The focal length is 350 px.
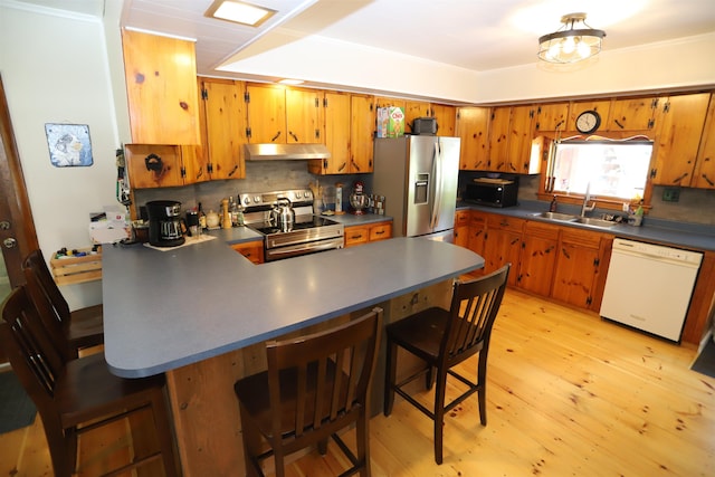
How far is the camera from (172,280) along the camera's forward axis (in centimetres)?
184

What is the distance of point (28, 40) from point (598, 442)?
439cm

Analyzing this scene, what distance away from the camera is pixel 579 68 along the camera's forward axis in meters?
3.45

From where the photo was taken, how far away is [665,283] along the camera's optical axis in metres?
3.05

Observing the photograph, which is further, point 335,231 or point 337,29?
point 335,231

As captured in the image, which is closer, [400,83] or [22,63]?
[22,63]

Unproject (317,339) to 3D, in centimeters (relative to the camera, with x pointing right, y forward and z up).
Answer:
(-12, 110, -32)

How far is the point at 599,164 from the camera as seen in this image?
3945mm

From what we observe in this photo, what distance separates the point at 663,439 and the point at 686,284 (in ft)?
4.93

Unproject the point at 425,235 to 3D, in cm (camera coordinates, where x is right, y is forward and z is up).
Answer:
(76, 397, 4)

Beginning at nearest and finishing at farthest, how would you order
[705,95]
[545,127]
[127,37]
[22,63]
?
[127,37], [22,63], [705,95], [545,127]

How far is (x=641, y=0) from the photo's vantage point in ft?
6.91

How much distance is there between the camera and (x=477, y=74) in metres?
4.29

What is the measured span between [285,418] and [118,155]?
2317 millimetres

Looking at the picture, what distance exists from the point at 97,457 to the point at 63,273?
4.11 feet

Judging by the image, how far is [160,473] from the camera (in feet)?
5.93

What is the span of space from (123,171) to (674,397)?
4235 millimetres

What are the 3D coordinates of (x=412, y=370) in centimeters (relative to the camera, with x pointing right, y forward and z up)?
(37, 238, -89)

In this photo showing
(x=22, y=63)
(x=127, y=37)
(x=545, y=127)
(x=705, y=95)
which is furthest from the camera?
(x=545, y=127)

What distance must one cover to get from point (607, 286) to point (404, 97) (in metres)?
2.85

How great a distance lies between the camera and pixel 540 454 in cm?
197

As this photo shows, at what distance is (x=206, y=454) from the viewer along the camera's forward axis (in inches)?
61.0

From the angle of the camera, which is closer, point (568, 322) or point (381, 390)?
point (381, 390)
